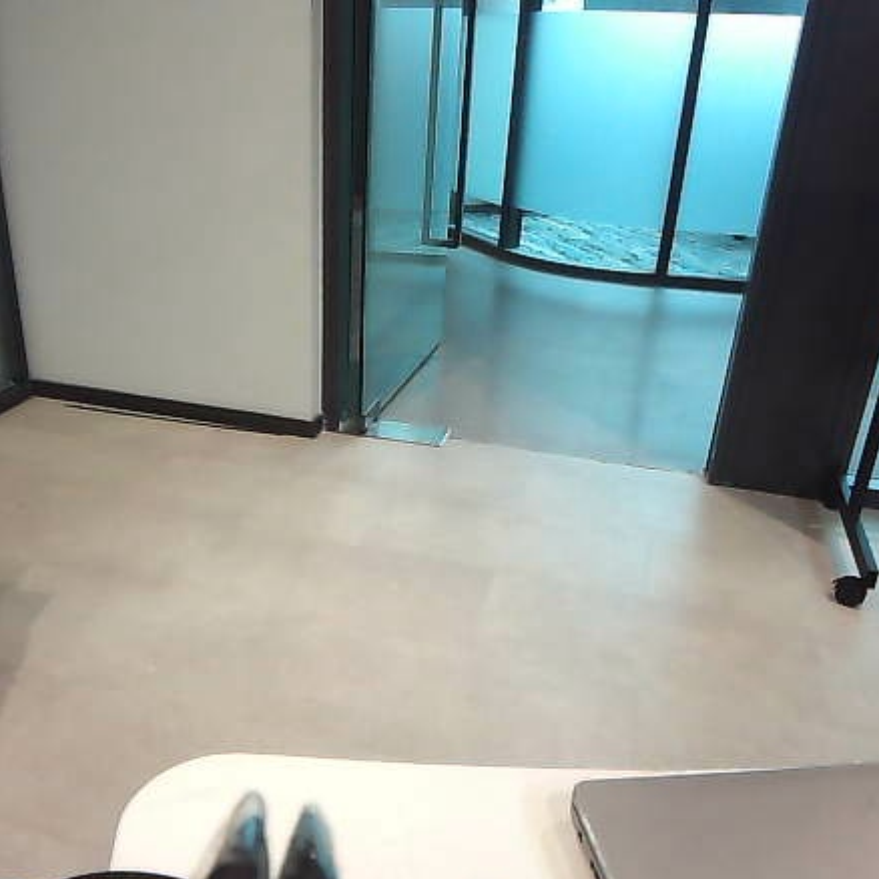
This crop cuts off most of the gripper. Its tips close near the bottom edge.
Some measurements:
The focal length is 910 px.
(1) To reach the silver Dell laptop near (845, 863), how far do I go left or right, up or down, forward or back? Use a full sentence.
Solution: Go 20.6 centimetres to the right, 24.2 centimetres down and 19.3 centimetres forward.
